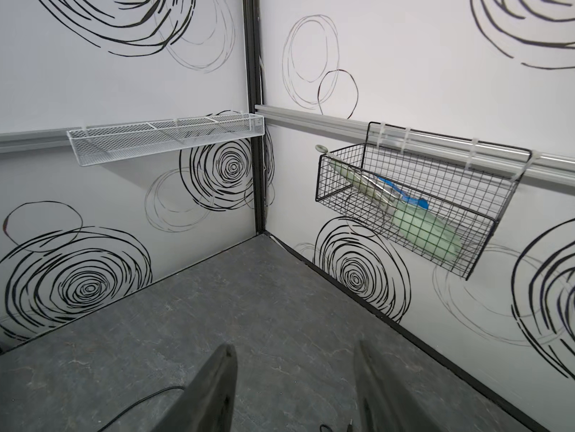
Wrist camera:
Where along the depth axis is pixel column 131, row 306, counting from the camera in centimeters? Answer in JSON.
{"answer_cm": 63.4}
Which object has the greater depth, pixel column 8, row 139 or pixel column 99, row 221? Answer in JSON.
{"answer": "pixel column 99, row 221"}
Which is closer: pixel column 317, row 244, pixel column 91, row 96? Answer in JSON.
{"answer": "pixel column 91, row 96"}
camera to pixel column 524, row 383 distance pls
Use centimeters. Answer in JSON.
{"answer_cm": 44.4}
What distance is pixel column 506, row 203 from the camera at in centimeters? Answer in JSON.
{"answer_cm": 35.8}
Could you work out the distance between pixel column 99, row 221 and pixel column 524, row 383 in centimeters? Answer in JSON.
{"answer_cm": 98.3}
